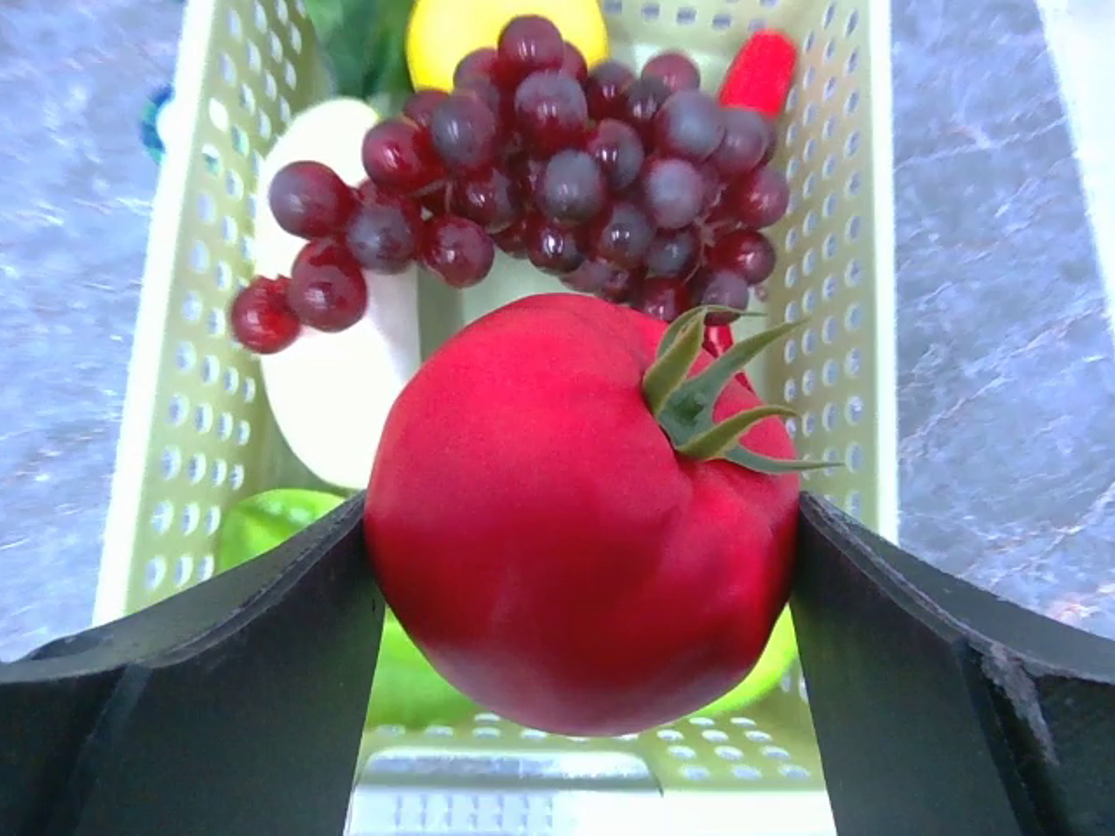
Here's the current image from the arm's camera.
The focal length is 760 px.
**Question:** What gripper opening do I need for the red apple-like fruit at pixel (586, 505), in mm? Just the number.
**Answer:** 66

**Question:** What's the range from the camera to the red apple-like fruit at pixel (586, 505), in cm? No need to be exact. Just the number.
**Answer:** 10

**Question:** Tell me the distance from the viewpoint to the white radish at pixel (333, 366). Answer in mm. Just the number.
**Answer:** 226

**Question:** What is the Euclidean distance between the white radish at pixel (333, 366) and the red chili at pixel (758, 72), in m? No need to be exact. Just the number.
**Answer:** 0.19

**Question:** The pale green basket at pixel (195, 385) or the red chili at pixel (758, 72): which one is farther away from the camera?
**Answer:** red chili

